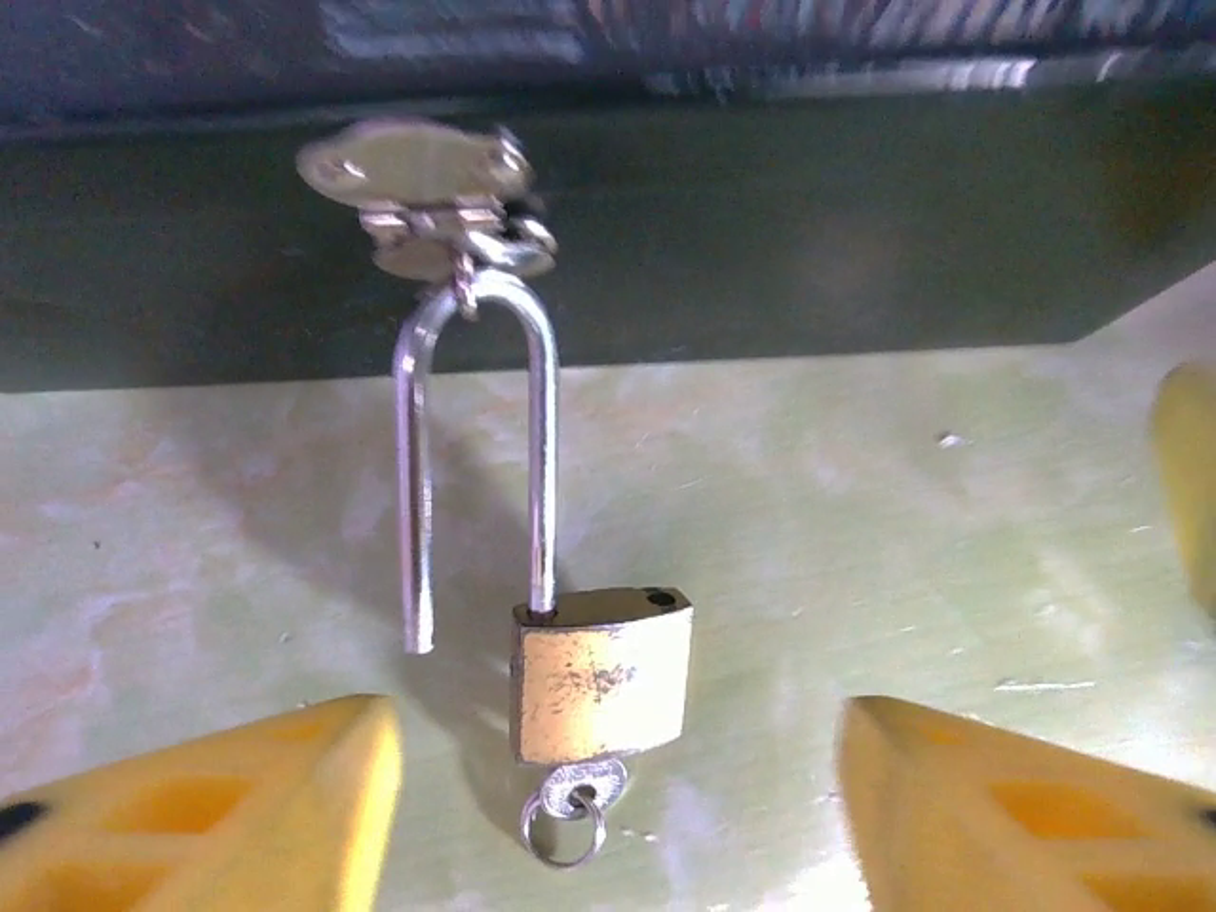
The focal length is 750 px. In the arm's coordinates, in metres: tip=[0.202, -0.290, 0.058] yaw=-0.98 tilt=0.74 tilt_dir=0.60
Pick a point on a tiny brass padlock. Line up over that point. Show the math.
Tiny brass padlock: pixel (599, 675)
Spot straight below the gripper: (617, 676)
Offset right in the picture ≈ -0.004 m
Offset up in the picture ≈ 0.000 m
Picture right, in the arm's axes = (cos(yaw), sin(yaw)) = (cos(-0.98), sin(-0.98)) = (0.557, -0.830)
Picture up, in the arm's axes = (-sin(yaw), cos(yaw)) = (0.830, 0.557)
Move = offset right × picture right + offset up × picture up = -0.004 × (0.557, -0.830) + 0.000 × (0.830, 0.557) = (-0.002, 0.003) m
Target = tip + move = (0.202, -0.290) + (-0.002, 0.003) = (0.200, -0.287) m
Distance to move = √((-0.002)² + 0.003²) = 0.004 m
Lined up before moving (within 0.02 m)? 0.004 < 0.02, so yes
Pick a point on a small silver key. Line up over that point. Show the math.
Small silver key: pixel (570, 808)
Spot straight below the gripper: (617, 676)
Offset right in the picture ≈ -0.009 m
Offset up in the picture ≈ -0.024 m
Picture right, in the arm's axes = (cos(yaw), sin(yaw)) = (cos(-0.98), sin(-0.98)) = (0.557, -0.830)
Picture up, in the arm's axes = (-sin(yaw), cos(yaw)) = (0.830, 0.557)
Move = offset right × picture right + offset up × picture up = -0.009 × (0.557, -0.830) + (-0.024) × (0.830, 0.557) = (-0.025, -0.006) m
Target = tip + move = (0.202, -0.290) + (-0.025, -0.006) = (0.177, -0.296) m
Distance to move = √((-0.025)² + (-0.006)²) = 0.026 m
Lined up before moving (within 0.02 m)? 0.026 ≥ 0.02, so no
